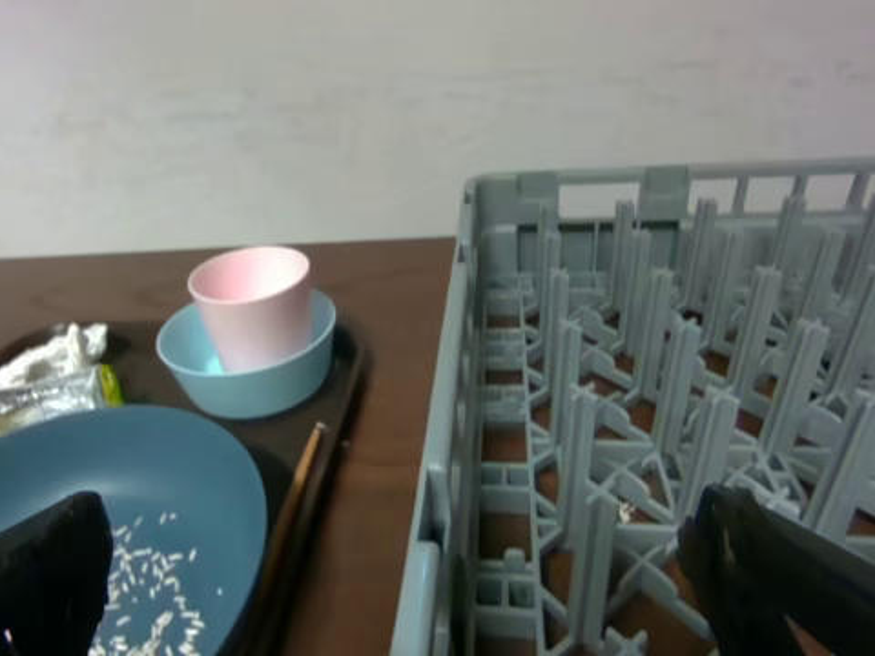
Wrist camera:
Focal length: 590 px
How far must the fingertips go to be at the pink cup?
(A) 40.1 cm
(B) 92.0 cm
(C) 60.7 cm
(D) 26.5 cm
(D)

How far does the hand have to reach forward to get level with the light blue bowl at (245, 394)?
(A) 23.8 cm
(B) 37.0 cm
(A)

The light blue bowl at (245, 394) left of the gripper?
(A) Yes
(B) No
(A)

